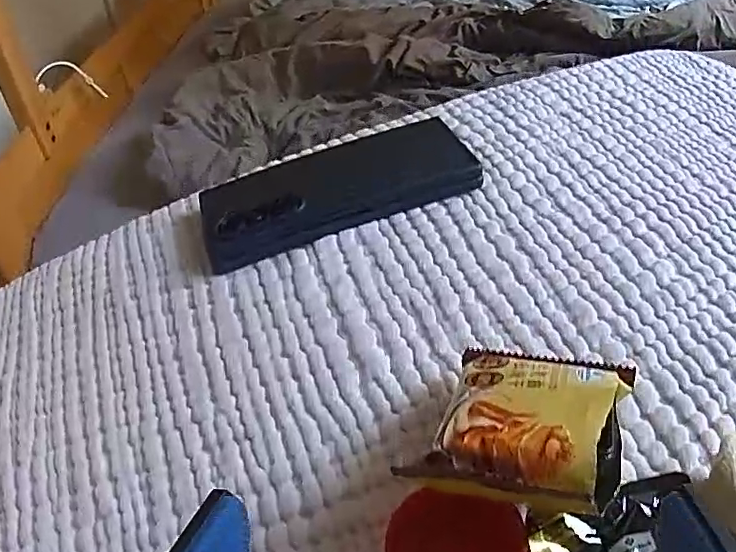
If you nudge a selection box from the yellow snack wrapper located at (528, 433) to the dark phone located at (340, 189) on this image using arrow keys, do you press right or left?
left
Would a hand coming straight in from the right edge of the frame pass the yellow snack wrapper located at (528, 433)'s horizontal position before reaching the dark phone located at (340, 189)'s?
yes
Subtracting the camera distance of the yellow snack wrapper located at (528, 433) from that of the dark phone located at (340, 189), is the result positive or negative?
positive
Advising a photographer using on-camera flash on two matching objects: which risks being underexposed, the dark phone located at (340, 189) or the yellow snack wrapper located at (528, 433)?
the dark phone
